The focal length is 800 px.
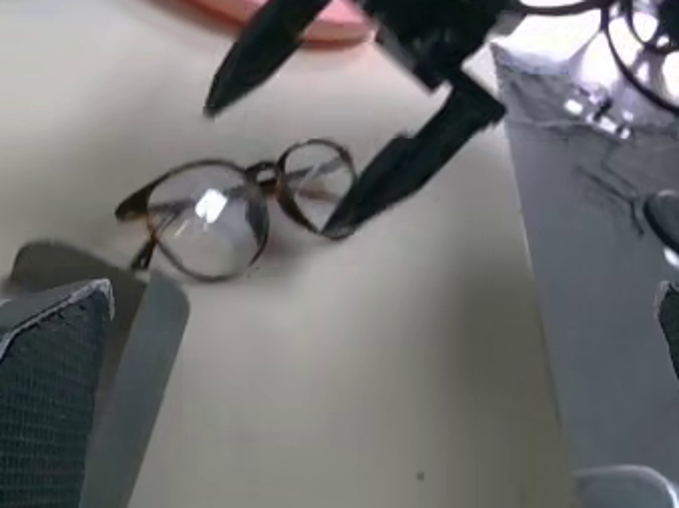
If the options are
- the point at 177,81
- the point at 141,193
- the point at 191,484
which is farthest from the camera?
the point at 177,81

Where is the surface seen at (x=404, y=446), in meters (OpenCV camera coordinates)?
(0.022, 0.066, 0.273)

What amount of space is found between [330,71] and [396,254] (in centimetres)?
16.8

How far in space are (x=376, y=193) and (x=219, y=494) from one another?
0.131 m

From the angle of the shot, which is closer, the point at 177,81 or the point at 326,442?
the point at 326,442

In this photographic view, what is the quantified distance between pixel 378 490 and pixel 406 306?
9.6 cm

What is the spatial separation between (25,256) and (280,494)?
0.354ft

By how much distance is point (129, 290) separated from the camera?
240mm

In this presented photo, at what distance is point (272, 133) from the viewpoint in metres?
0.396

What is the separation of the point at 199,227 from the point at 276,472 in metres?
0.115

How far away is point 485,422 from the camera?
0.297m

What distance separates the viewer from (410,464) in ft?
0.880

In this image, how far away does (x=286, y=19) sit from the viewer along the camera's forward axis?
0.326 m

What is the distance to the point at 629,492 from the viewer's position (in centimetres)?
44.5

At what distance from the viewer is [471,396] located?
306mm

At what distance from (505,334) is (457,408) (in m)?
0.057

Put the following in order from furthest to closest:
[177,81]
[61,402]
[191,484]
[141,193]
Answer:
[177,81]
[141,193]
[191,484]
[61,402]

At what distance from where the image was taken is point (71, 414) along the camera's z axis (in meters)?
0.087

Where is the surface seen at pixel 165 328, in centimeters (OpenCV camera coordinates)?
(-5.0, 2.1, 22.7)

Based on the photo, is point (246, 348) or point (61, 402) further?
point (246, 348)

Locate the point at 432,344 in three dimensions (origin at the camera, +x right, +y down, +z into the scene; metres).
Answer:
(0.037, 0.036, 0.320)

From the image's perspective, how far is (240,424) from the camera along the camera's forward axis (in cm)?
25.4
